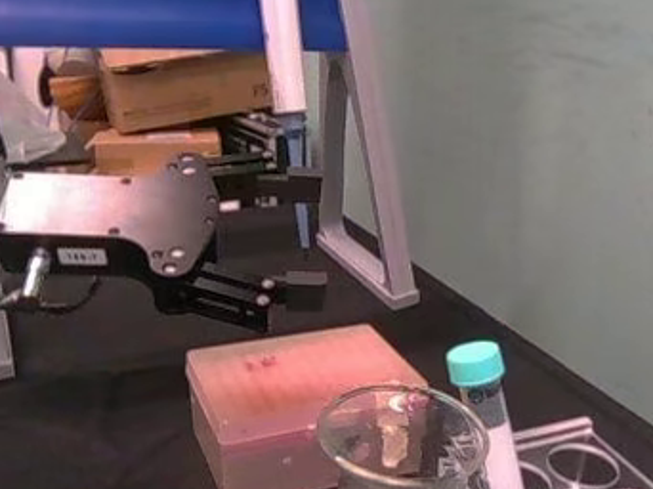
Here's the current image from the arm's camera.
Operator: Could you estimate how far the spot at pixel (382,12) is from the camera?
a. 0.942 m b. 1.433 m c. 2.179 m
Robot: b
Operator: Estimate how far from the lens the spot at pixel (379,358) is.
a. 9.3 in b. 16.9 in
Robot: b
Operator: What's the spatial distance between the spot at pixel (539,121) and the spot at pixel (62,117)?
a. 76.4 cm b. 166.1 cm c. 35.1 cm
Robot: b
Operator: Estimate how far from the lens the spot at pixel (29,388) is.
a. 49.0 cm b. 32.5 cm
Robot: a
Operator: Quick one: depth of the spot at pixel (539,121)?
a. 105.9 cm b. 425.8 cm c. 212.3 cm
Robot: a
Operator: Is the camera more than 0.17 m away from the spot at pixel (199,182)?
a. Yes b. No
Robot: a
